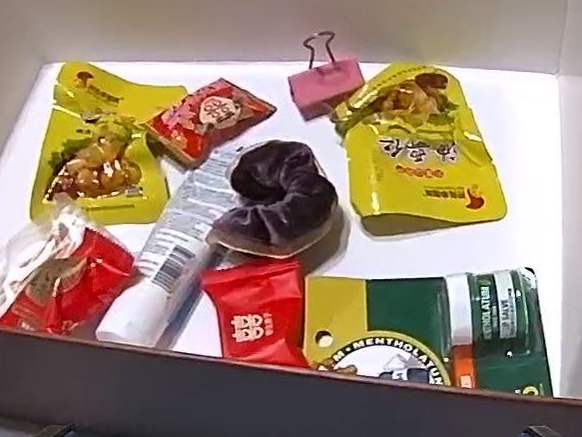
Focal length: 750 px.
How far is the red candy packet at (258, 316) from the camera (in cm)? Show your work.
Physical size ≈ 3.9 cm
Edge pixels: (218, 320), (302, 312)
Size in pixels = √((302 - 218)² + (320 - 312)²) = 84 px
Depth = focal length × physical size / size in pixels = 750 × 3.9 / 84 = 34.8 cm
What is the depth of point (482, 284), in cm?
31.3
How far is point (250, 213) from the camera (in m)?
0.35
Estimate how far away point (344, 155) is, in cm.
39.9
